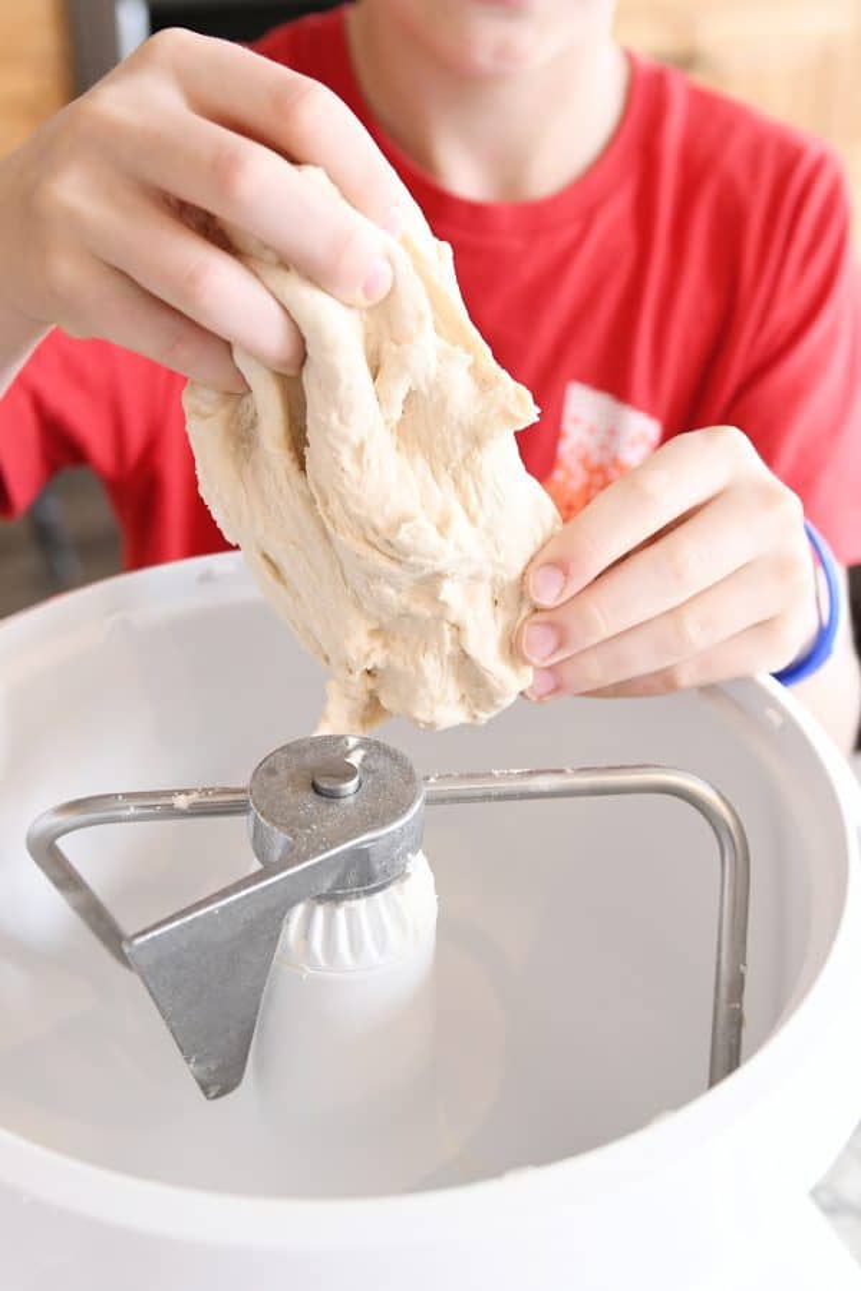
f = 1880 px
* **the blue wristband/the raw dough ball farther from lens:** the blue wristband
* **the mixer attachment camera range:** 49.0 cm
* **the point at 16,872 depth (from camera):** 58.3 cm
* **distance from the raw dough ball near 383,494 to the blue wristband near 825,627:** 22.7 cm
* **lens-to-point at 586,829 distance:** 61.6 cm
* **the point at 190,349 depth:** 50.7 cm
